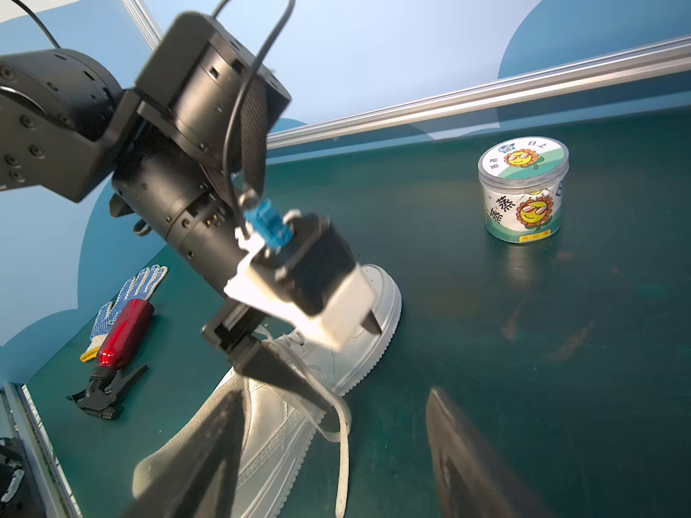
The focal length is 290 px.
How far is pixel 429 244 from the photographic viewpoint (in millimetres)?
412

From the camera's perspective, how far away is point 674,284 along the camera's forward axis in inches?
10.84

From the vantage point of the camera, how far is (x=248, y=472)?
0.234 meters

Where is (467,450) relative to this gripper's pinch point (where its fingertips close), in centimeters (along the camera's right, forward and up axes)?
(3.4, -2.6, 0.3)

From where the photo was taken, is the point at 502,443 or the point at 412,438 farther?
the point at 412,438

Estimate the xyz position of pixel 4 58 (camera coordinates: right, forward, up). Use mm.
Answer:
(-172, 129, 94)

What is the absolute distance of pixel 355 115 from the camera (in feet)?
1.974

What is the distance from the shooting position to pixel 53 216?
1.992 ft

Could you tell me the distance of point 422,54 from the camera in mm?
504

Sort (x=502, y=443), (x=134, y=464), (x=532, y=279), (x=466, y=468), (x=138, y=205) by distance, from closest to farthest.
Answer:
(x=466, y=468) → (x=138, y=205) → (x=502, y=443) → (x=532, y=279) → (x=134, y=464)

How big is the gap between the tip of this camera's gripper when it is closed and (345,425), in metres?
0.217

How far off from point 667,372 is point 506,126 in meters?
0.423

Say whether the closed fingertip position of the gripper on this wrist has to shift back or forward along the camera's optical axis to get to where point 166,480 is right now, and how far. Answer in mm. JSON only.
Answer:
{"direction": "back", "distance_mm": 34}

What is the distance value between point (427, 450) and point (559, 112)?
22.84 inches

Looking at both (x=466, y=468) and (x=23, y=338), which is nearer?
(x=466, y=468)

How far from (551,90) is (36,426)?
92.8 centimetres

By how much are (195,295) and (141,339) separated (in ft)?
0.360

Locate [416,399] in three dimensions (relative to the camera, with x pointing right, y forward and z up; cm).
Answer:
(6.6, 28.8, -12.3)

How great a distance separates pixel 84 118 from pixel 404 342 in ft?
1.044

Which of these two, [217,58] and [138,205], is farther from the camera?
[138,205]

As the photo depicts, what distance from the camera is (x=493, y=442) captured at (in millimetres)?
248

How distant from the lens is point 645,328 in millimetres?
261

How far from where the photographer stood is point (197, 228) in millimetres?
184

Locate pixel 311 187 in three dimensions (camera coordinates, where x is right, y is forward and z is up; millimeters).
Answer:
(-81, 661, 158)

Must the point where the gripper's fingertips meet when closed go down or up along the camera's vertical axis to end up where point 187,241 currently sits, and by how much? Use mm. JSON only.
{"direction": "up", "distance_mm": 55}

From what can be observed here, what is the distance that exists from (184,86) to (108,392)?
18.16 inches

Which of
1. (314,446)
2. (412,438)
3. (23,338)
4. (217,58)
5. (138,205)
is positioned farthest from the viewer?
(23,338)
